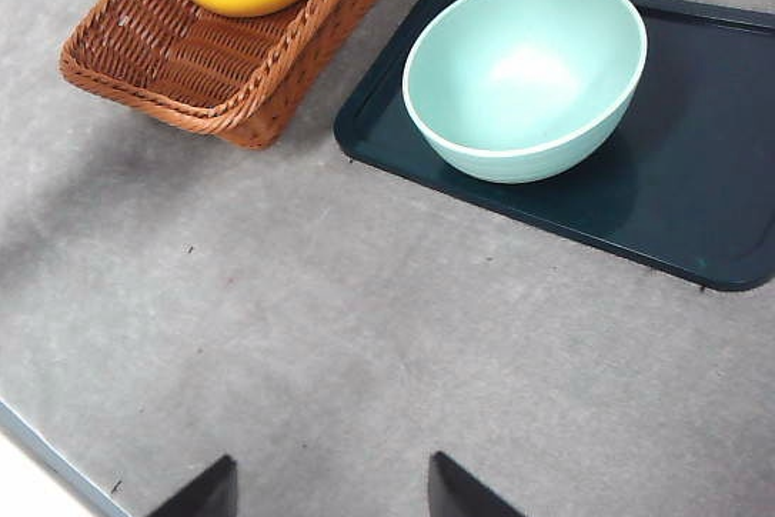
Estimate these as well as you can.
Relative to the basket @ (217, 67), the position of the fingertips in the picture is lower.
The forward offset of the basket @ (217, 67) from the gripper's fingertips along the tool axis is 42.1 centimeters.
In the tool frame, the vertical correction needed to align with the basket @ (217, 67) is 7.4 centimeters up.
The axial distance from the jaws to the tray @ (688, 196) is 22.4 centimeters.
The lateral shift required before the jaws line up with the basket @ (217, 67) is 8.5 centimeters to the left.
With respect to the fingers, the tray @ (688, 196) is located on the right.
